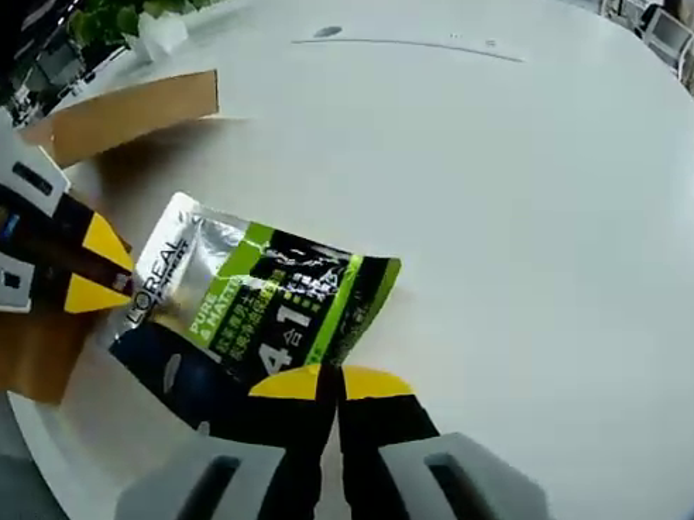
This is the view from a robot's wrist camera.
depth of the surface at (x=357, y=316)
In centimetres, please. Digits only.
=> 13
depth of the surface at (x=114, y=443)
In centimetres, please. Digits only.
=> 11
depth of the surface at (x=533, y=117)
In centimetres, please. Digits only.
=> 18
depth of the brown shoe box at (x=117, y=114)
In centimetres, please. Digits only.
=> 13
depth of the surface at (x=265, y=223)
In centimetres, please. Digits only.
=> 17
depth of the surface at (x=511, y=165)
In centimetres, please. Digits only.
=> 16
